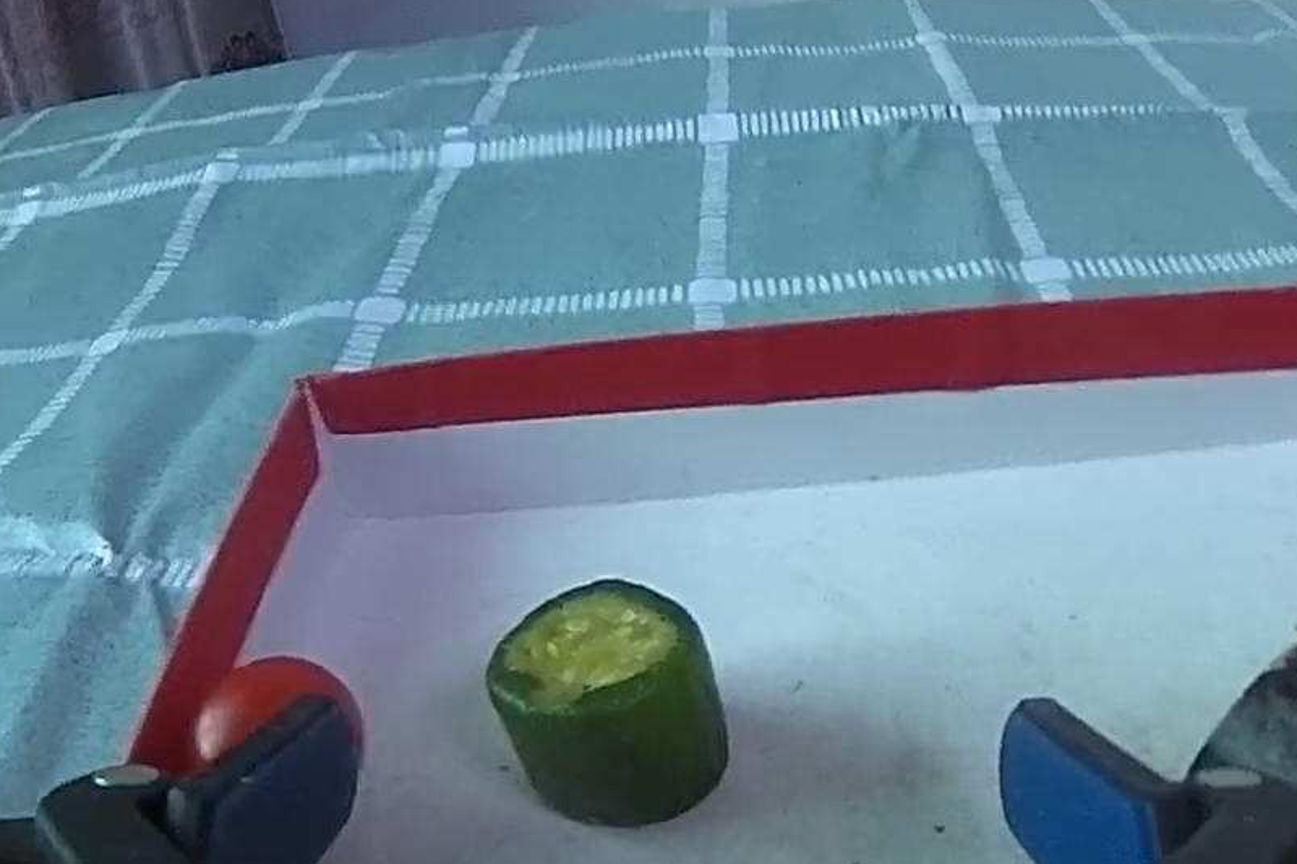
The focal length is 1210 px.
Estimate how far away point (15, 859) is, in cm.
8.6
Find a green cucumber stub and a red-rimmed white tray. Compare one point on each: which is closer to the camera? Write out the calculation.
Green cucumber stub: at (608, 701), depth ≈ 16.2 cm
Red-rimmed white tray: at (915, 526), depth ≈ 22.6 cm
Depths: 16.2 < 22.6
Closer to the camera: green cucumber stub
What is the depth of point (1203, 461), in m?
0.23
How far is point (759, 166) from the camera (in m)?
0.38
